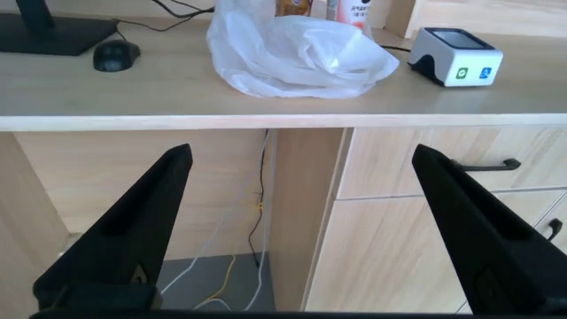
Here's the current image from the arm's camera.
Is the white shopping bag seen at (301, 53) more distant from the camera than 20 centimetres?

Yes.

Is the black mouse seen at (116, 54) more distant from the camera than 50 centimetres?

No.

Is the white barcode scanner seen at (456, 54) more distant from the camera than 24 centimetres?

Yes.

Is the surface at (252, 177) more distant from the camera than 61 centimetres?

Yes.

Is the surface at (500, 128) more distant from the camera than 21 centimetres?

Yes.

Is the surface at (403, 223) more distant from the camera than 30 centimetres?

Yes.

